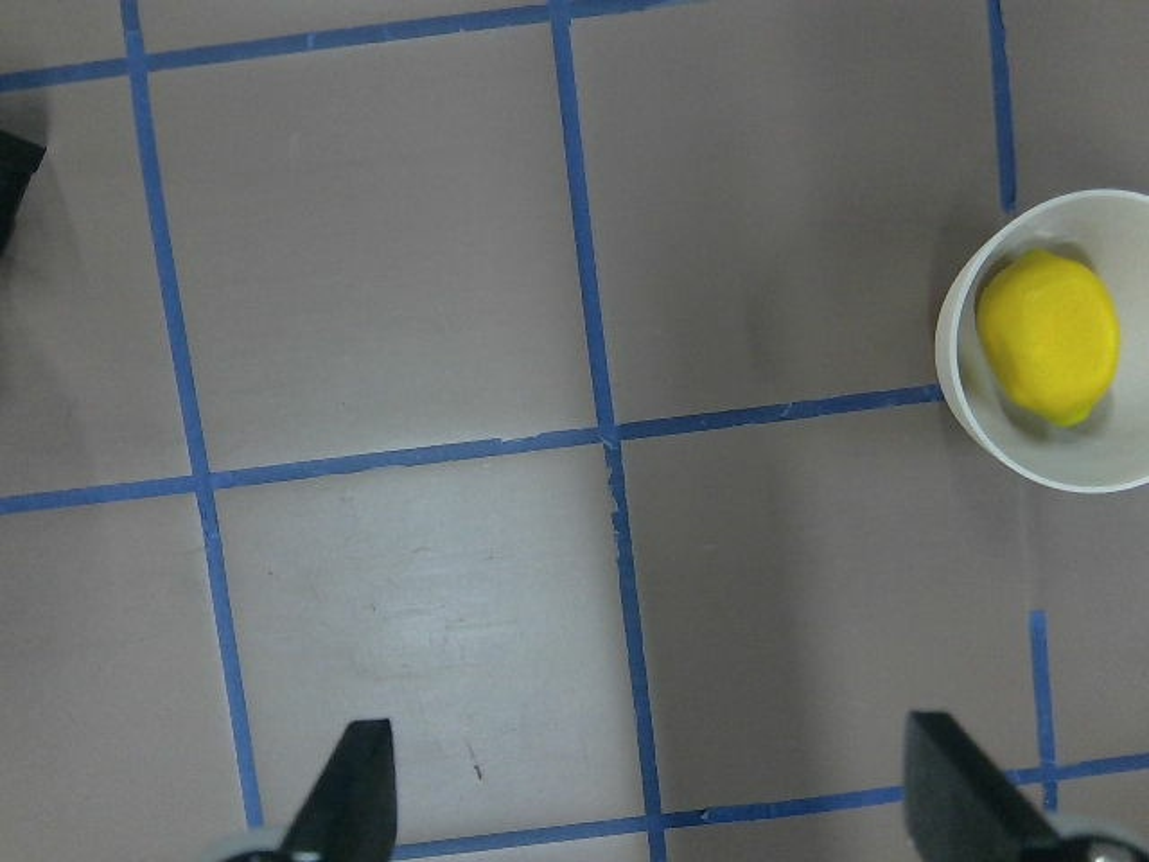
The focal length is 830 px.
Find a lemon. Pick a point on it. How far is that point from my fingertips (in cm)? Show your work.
Where the fingertips would meet: at (643, 733), depth ≈ 16.0 cm
Lemon: at (1047, 315), depth ≈ 42.7 cm
Ahead = object depth - fingertip depth = 42.7 - 16.0 = 26.7 cm
Right of the fingertips ≈ 22.8 cm
Down from the fingertips ≈ -11.9 cm
Straight-line distance = sqrt(ahead^2 + right^2 + down^2) = sqrt(26.7^2 + 22.8^2 + (-11.9)^2) = 37.1 cm
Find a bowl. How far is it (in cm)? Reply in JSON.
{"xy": [1099, 225], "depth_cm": 43.6}
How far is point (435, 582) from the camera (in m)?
0.494
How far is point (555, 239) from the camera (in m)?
0.477
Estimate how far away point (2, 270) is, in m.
0.476
